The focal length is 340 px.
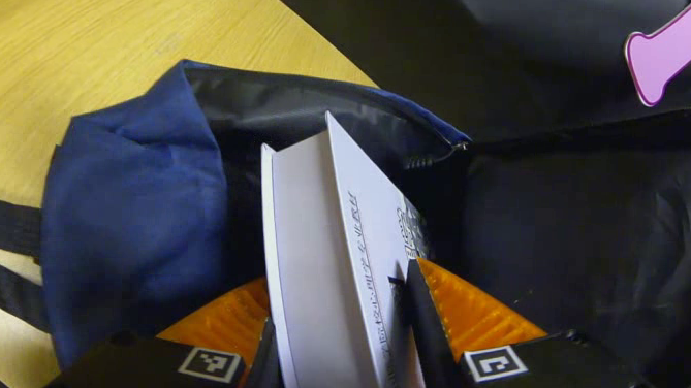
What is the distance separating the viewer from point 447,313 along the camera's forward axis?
108mm

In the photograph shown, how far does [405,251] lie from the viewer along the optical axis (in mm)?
162

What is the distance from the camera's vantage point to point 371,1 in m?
0.329

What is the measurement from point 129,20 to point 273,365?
25.7 centimetres

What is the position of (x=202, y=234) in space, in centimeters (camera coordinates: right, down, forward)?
(-6.8, 2.4, 14.6)

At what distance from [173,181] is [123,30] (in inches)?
5.71

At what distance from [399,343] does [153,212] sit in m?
0.117

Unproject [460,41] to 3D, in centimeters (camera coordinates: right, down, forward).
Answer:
(14.8, -21.5, 35.3)

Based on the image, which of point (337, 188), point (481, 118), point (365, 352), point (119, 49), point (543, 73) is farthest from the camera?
point (481, 118)

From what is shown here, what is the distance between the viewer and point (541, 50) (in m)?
0.331

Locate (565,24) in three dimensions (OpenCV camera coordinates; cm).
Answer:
(28.1, -22.7, 28.7)

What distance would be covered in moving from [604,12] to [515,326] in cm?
44.2

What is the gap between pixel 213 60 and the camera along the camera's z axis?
0.229 m

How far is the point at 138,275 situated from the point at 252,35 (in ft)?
0.912

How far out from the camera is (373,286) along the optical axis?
4.52 inches

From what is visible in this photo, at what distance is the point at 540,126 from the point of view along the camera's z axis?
1.457ft

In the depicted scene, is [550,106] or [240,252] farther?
[550,106]

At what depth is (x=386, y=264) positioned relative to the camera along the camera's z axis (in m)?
0.134

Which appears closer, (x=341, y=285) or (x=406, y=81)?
(x=341, y=285)

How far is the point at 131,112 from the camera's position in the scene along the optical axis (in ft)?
0.413

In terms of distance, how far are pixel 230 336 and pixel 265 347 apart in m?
0.012

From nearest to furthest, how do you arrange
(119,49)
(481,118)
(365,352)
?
(365,352) → (119,49) → (481,118)
